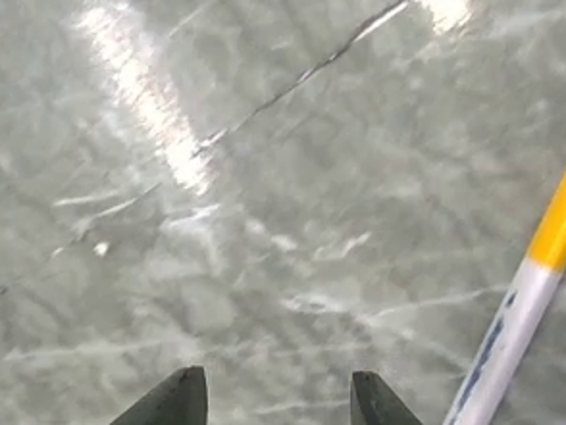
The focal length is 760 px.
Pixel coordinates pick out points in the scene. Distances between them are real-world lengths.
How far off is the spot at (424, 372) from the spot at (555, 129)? 8.6 cm.
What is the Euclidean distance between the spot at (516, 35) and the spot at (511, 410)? 11.7 cm.
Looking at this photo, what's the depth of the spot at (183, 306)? 26.2 cm.
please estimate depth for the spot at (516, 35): 22.7 cm.
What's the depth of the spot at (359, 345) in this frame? 24.9 cm.
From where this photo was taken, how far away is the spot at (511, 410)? 24.0 cm.
